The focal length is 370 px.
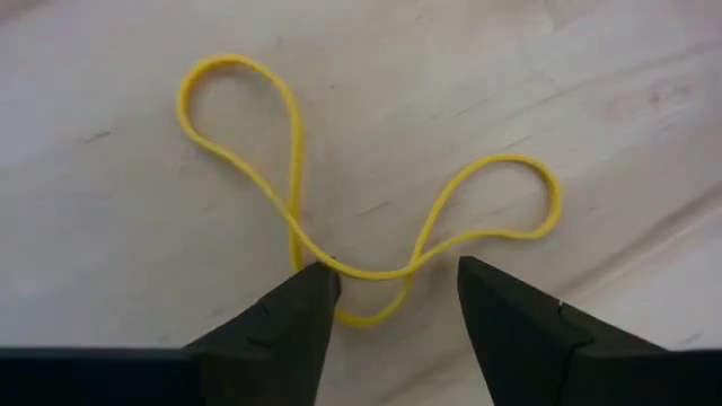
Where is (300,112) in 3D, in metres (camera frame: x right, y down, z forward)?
(-0.017, -0.026, 0.098)

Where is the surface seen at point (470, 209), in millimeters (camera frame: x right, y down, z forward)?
(31, 1, 106)

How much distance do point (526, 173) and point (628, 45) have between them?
0.048 metres

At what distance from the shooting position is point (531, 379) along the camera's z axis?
69 mm

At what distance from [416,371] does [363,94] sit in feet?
0.270

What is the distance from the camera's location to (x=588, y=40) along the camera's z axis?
4.12 inches

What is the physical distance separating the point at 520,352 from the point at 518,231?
0.144 ft

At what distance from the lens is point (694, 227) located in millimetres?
114

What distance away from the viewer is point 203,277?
0.100m

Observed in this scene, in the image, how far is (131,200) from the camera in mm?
96

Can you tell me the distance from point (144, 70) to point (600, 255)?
14.0 cm

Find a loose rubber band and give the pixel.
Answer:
[378,274]

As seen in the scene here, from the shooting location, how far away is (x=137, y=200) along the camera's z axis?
96 millimetres

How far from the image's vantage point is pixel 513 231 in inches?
4.23

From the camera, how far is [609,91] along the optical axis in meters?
0.107
